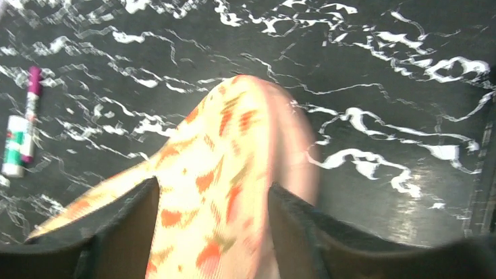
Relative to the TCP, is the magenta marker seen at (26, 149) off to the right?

no

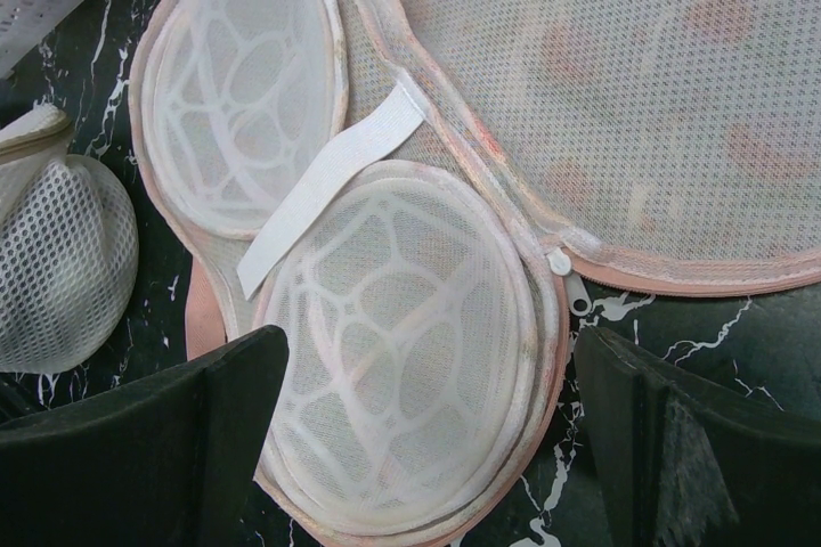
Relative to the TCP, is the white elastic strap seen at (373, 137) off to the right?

no

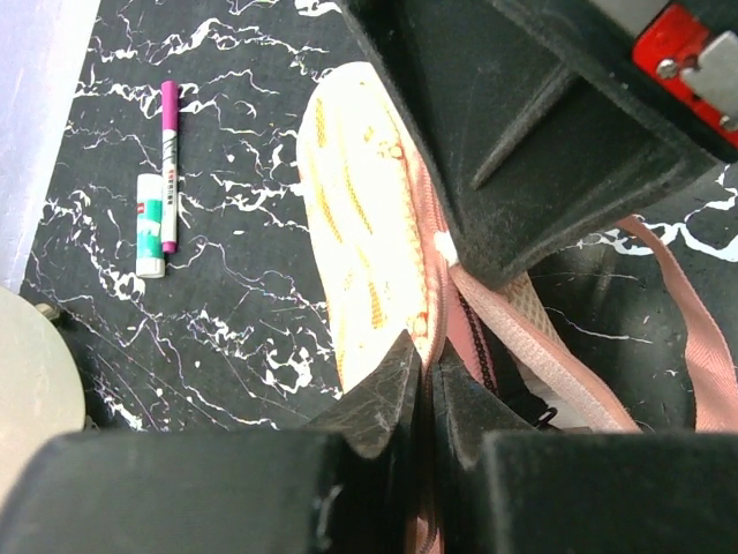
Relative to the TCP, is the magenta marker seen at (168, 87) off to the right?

no

